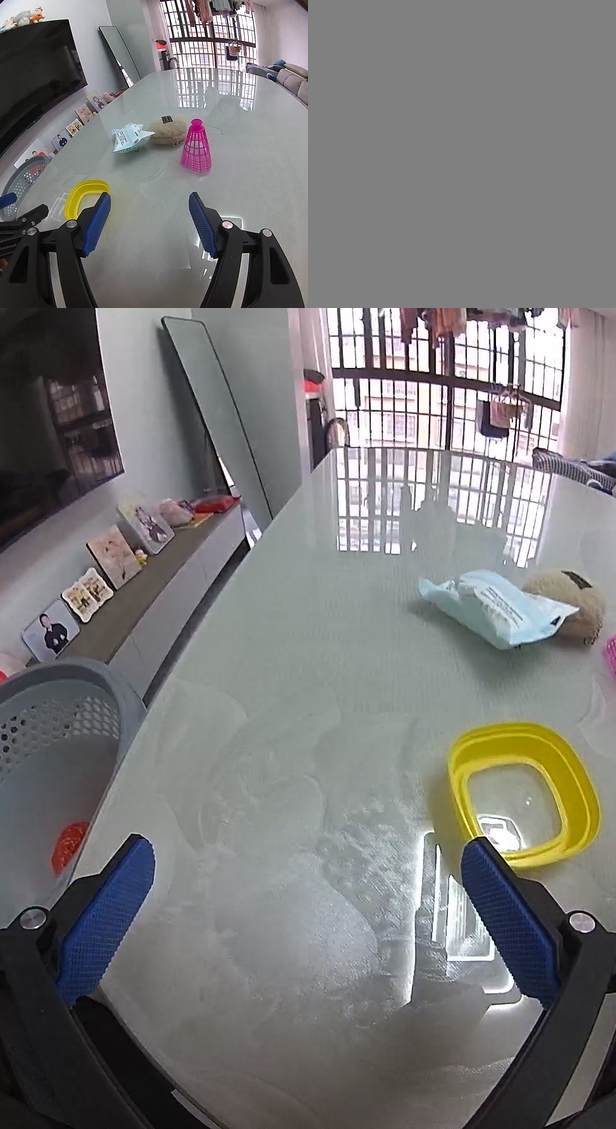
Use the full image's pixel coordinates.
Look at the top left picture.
Let me know the depth of the beige fuzzy pouch at (167,130). Report lengths in centimeters.
Answer: The image puts the beige fuzzy pouch at (167,130) at a depth of 23.7cm.
How far away from the viewer does the light blue packet at (128,140) sit? Report lengths in centimeters.
Answer: In this image, the depth of the light blue packet at (128,140) is roughly 23.8cm.
How much is the distance from the light blue packet at (128,140) to the beige fuzzy pouch at (167,130)? Report lengths in centimeters.
Answer: Measured point to point, the light blue packet at (128,140) and the beige fuzzy pouch at (167,130) are 6.6cm apart.
Can you tell me which is farther away, pixel (85,75) or pixel (110,262)?
Answer: Between pixel (85,75) and pixel (110,262), the greater distance from the camera belongs to pixel (85,75).
I'd like the distance from the camera to pixel (262,99). Report lengths in centimeters.
Answer: Pixel (262,99) appears at a camera distance of 38.5cm.
Given pixel (138,58) and pixel (75,110), return the one closer to the camera.
Answer: Between pixel (75,110) and pixel (138,58), the nearer to the camera turns out to be pixel (75,110).
Which object has the greater depth, pixel (187,95) or pixel (187,275)?
Answer: Of pixel (187,95) and pixel (187,275), the more distant from the viewpoint is pixel (187,95).
